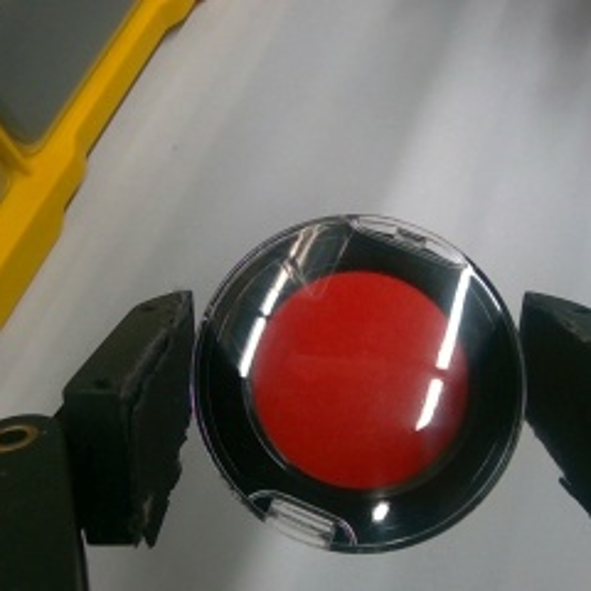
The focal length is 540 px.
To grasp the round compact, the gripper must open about 2.1 inches.
